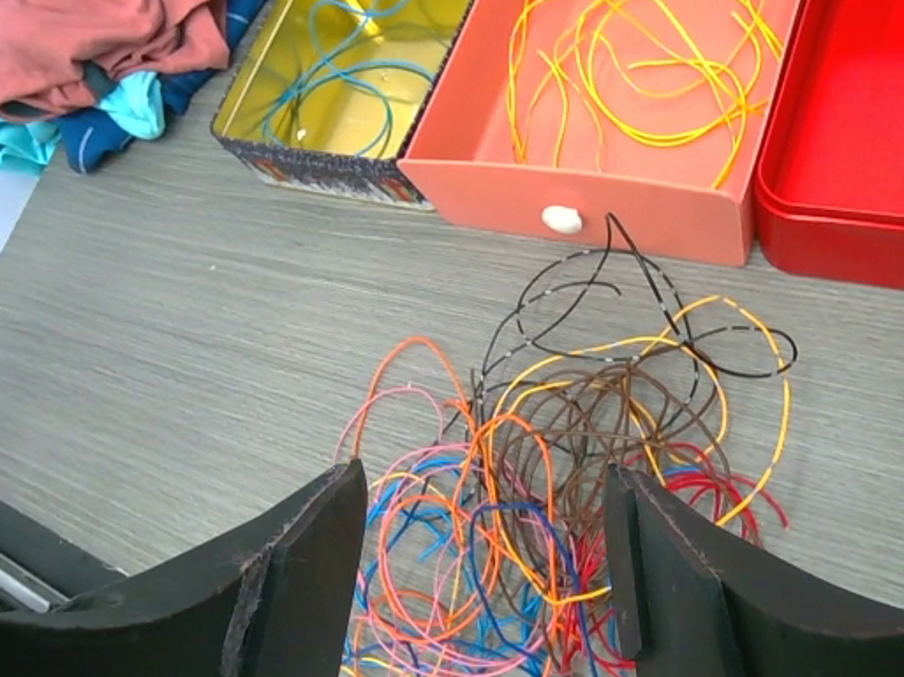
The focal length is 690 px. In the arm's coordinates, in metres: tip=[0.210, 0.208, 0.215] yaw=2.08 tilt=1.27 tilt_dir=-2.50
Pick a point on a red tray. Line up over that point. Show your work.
Red tray: at (880, 50)
Where the gripper would land: (662, 585)
Error right in the picture ≈ 0.137 m
Error up in the picture ≈ 0.262 m
Picture right, in the arm's axes = (cos(yaw), sin(yaw)) = (cos(2.08), sin(2.08)) = (-0.487, 0.873)
Picture up, in the arm's axes = (-sin(yaw), cos(yaw)) = (-0.873, -0.487)
Move = error right × picture right + error up × picture up = 0.137 × (-0.487, 0.873) + 0.262 × (-0.873, -0.487) = (-0.295, -0.008) m
Target = tip + move = (0.210, 0.208) + (-0.295, -0.008) = (-0.085, 0.200) m
Length of the move = √((-0.295)² + (-0.008)²) = 0.295 m
Lined up before the move (within 0.02 m)? 0.295 ≥ 0.02, so no
